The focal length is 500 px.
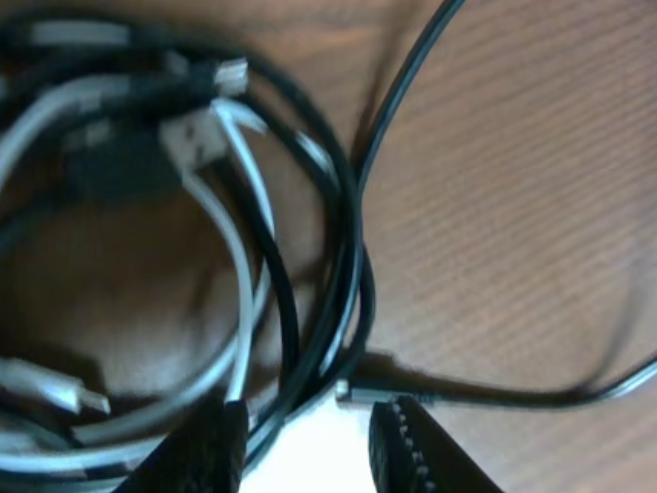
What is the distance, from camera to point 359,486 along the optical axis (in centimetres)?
15.0

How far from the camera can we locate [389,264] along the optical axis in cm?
14.8

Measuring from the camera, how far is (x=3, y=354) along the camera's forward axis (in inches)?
4.69

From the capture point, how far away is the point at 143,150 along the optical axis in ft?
0.365

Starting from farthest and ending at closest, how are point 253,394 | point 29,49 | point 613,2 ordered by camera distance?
1. point 613,2
2. point 253,394
3. point 29,49

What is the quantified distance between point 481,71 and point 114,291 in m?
0.124

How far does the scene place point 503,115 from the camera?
157mm

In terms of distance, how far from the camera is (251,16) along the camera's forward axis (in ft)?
0.434

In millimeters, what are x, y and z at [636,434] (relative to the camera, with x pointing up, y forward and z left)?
(-67, 180, -110)

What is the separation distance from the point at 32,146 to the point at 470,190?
0.395 feet

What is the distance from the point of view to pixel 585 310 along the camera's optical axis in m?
0.171

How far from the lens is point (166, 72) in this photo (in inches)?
4.77

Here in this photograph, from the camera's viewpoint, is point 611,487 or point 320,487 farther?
point 611,487

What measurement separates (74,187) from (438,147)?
0.332 feet

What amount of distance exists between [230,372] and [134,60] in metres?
0.084

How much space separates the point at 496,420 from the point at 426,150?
3.53 inches

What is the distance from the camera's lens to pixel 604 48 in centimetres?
16.7

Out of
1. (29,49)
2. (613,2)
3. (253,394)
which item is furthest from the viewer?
(613,2)

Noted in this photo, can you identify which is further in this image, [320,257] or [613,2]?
[613,2]

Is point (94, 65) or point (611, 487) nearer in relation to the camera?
point (94, 65)

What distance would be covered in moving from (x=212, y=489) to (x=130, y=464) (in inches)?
2.28

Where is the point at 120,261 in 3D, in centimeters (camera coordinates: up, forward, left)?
(-0.4, 12.6, 5.4)

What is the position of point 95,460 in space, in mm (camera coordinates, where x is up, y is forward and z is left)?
(-52, 118, 57)
